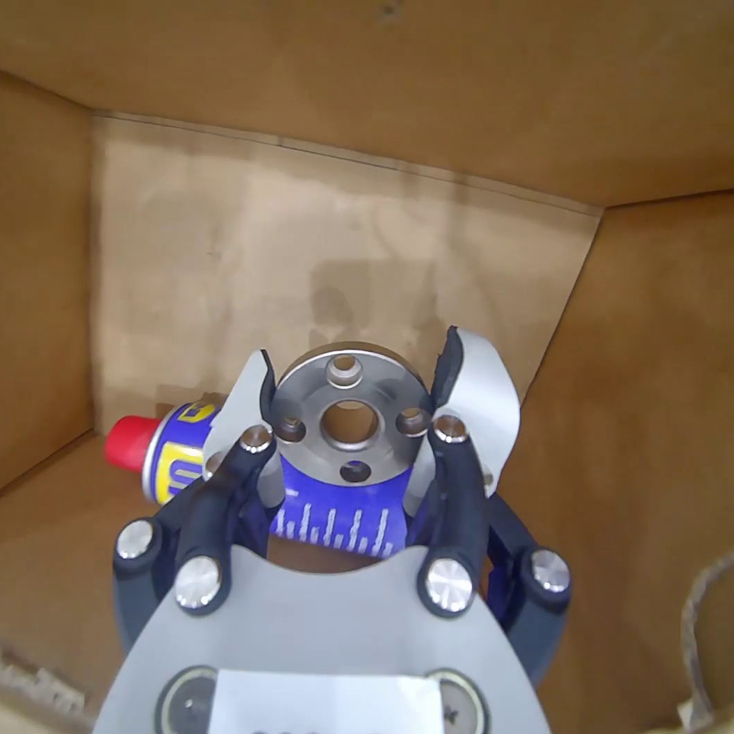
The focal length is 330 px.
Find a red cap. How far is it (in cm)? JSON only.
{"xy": [128, 439], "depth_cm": 19.2}
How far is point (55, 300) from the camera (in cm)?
18.8
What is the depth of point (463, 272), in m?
0.182
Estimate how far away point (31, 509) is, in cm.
17.5
